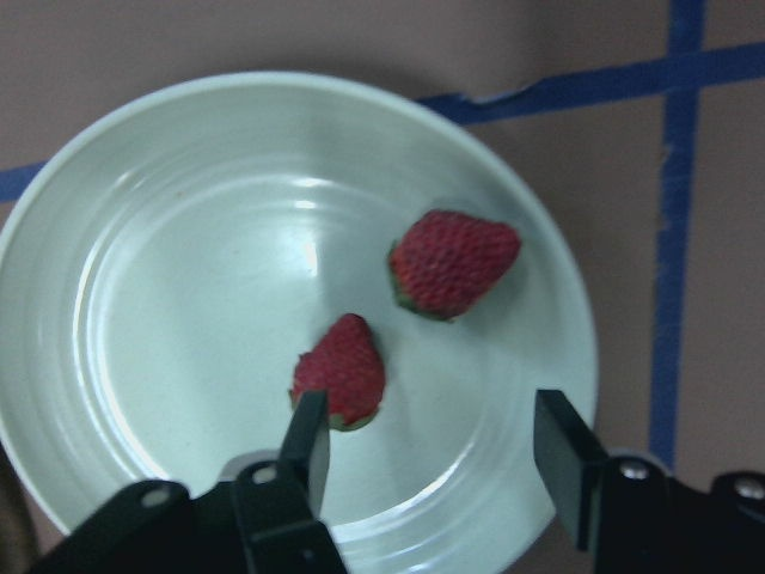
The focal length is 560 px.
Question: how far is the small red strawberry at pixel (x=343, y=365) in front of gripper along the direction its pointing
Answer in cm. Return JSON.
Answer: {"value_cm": 1.3}

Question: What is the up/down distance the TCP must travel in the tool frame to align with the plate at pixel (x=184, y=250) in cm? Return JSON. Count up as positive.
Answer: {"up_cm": 4.4}

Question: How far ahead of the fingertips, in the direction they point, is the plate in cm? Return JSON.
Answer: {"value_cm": 3.1}

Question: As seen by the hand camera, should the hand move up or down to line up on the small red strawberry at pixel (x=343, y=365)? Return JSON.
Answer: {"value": "up"}

